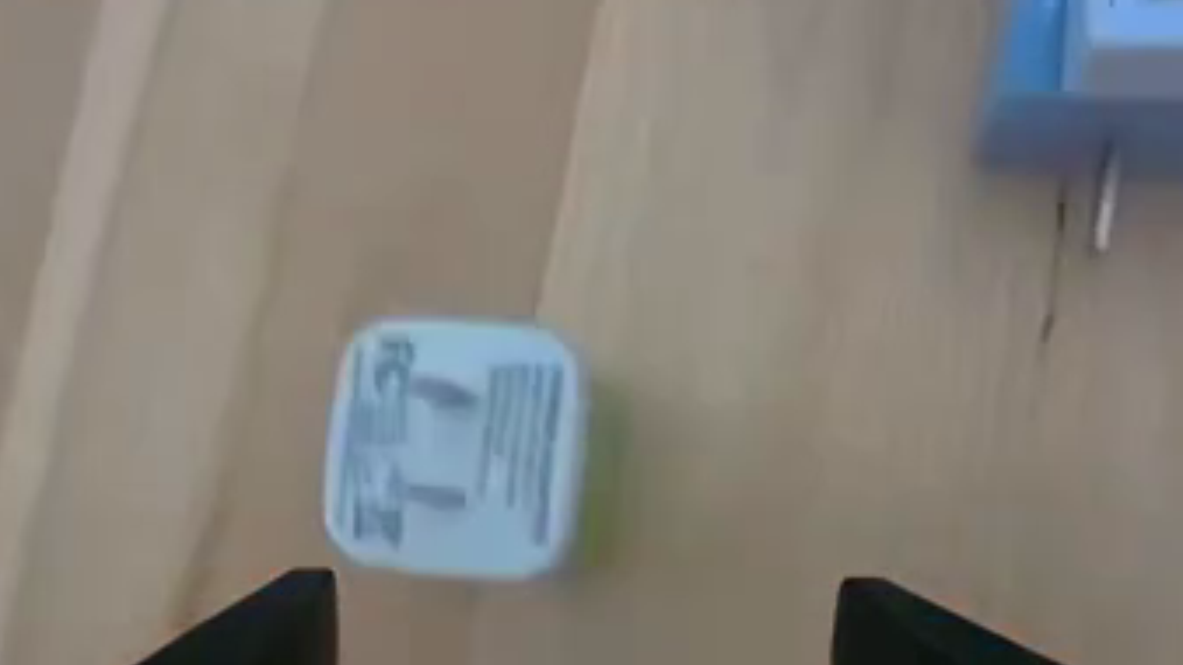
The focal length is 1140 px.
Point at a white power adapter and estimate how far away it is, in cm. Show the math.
Pixel: (460, 393)
Edges: (447, 577), (467, 318)
Size in pixels = √((467 - 447)² + (577 - 318)²) = 260 px
Actual size ≈ 3.2 cm
Depth = focal length · actual size / size in pixels = 1140 · 3.2 / 260 = 14.0 cm
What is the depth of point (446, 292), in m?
0.185
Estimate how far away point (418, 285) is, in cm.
18.6
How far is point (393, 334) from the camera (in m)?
0.145
